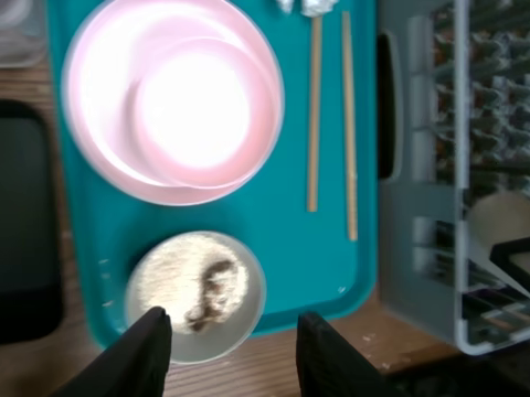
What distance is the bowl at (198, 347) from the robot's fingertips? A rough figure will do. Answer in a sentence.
Distance from the claw tips to the bowl at (198, 347) is estimated at 25 centimetres.
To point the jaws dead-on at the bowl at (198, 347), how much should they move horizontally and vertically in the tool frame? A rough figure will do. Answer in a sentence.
Aligning the claw with the bowl at (198, 347) in the gripper frame takes 3 centimetres to the left and 19 centimetres down.
